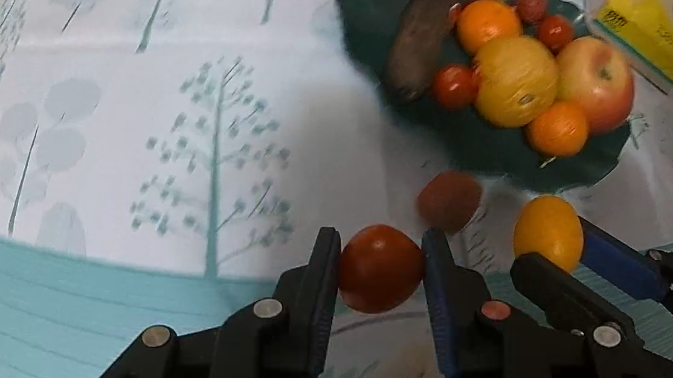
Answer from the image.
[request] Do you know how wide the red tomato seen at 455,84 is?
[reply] 1.0 inches
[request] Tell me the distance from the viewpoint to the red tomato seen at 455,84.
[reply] 8.2 inches
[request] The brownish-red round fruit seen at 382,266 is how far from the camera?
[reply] 4.3 inches
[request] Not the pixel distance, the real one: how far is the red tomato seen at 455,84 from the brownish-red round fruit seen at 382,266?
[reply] 5.2 inches
